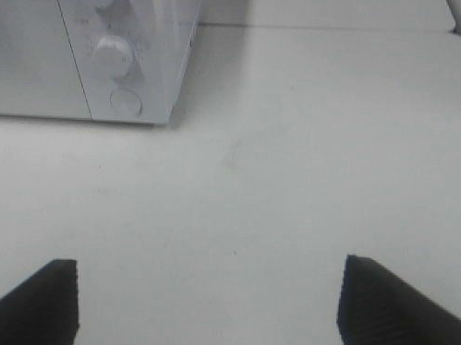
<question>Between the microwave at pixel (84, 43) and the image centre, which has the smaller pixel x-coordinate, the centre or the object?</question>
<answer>the object</answer>
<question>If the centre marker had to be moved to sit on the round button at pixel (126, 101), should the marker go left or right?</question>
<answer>left</answer>
